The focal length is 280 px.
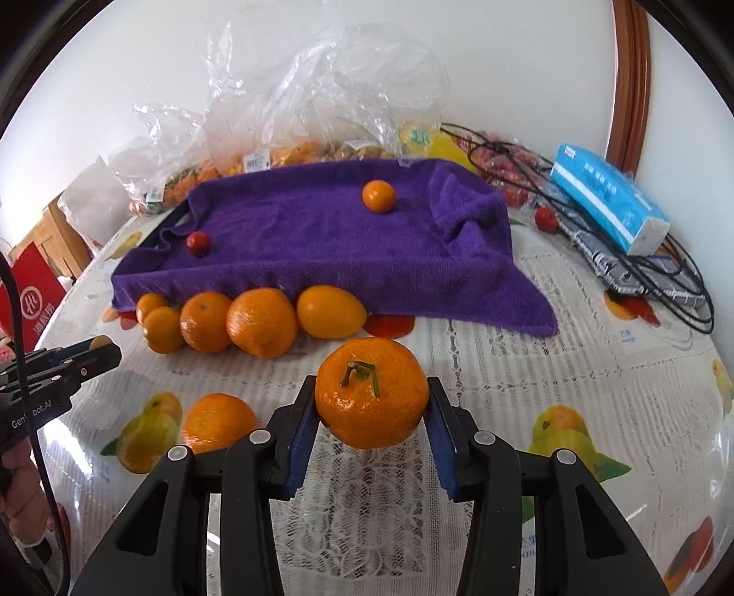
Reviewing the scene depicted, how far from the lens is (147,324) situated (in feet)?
0.505

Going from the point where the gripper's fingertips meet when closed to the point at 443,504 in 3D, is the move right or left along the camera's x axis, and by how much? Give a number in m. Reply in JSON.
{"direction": "right", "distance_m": 0.032}

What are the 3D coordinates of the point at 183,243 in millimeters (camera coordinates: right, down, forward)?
(-216, -79, 264)

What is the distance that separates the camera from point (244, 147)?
0.342 meters

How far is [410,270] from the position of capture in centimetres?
16.2

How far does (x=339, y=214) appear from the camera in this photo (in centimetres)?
27.1

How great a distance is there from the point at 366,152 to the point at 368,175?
61mm

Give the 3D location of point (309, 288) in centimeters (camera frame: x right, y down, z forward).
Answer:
(-3.8, -1.4, 16.7)

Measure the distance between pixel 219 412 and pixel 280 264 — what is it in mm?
96

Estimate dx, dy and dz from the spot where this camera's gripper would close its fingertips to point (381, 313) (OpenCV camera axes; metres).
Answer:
(0.005, -0.036, 0.051)

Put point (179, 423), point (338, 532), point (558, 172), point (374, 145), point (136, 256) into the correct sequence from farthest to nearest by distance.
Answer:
1. point (374, 145)
2. point (558, 172)
3. point (136, 256)
4. point (179, 423)
5. point (338, 532)

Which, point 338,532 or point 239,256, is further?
point 239,256

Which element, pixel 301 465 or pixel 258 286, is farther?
pixel 258 286

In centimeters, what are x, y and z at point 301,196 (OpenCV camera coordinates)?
(-8.5, -13.8, 31.0)

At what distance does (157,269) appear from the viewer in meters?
0.234

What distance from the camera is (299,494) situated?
110 millimetres

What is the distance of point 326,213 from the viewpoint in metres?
0.274

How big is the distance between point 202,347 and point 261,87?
311mm

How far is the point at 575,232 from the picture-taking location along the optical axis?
0.224 meters

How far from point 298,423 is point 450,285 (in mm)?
119

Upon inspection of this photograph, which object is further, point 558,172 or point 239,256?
point 558,172

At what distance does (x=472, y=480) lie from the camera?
63 mm

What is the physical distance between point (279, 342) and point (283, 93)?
31.9 centimetres

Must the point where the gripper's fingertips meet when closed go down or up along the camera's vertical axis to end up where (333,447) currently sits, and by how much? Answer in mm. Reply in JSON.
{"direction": "down", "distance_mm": 31}

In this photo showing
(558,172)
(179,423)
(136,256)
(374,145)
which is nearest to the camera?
(179,423)

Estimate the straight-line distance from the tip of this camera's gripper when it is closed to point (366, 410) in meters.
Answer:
0.038

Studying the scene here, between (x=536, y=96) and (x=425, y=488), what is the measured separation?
57.2cm
